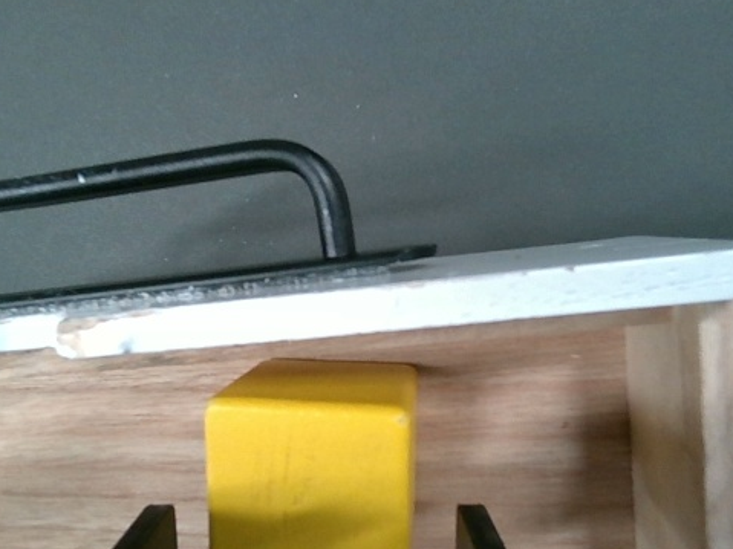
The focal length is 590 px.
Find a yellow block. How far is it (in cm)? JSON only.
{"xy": [309, 439], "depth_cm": 13.4}
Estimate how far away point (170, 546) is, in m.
0.152
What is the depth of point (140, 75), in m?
0.283
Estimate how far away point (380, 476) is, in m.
0.133
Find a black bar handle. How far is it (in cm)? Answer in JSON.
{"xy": [251, 156], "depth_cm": 14.1}
